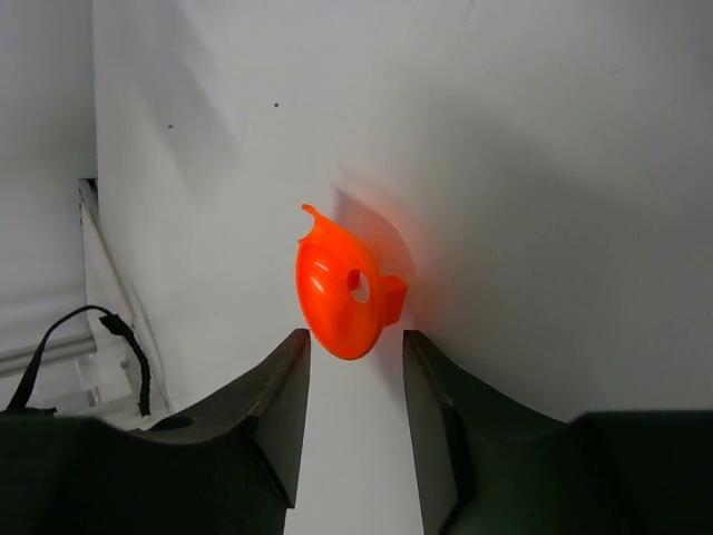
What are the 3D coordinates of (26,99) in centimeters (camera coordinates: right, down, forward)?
(-38.3, -19.6, 49.0)

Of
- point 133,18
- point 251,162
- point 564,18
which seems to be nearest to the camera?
point 564,18

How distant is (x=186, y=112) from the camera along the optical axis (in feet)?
0.877

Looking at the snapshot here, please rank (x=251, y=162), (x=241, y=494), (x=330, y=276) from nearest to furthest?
(x=241, y=494)
(x=330, y=276)
(x=251, y=162)

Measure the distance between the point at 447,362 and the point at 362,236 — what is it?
2.73 inches

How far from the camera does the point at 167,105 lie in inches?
11.44

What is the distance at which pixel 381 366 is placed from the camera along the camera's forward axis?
0.169m

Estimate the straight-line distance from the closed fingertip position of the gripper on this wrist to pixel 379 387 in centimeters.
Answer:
3.4

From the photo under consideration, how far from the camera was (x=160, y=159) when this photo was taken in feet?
1.053

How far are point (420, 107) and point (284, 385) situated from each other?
0.089 metres

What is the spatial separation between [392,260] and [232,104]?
0.131 m

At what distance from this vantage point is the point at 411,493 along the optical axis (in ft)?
0.558

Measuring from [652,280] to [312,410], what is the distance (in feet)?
0.546

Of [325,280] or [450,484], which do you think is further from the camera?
[325,280]

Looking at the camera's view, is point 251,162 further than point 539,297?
Yes

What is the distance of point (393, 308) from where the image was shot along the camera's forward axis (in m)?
0.150

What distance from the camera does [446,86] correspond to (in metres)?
0.122

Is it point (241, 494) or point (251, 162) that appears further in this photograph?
point (251, 162)

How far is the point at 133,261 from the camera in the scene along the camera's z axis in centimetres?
45.4

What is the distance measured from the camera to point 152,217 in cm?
36.8

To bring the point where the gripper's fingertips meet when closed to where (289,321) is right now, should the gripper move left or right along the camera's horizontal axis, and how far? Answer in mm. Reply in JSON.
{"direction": "left", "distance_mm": 35}

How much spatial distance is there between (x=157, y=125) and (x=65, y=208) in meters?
0.426

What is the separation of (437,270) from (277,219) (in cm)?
9.7

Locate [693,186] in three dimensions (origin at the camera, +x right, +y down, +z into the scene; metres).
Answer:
(0.064, -0.017, 0.084)

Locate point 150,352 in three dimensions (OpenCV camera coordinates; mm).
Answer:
(-230, 86, 470)

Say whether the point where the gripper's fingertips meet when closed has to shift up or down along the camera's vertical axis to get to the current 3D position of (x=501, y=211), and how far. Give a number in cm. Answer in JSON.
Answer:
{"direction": "up", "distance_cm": 3.8}

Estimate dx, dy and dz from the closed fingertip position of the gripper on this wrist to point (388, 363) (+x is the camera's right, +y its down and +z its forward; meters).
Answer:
(0.012, 0.013, 0.016)
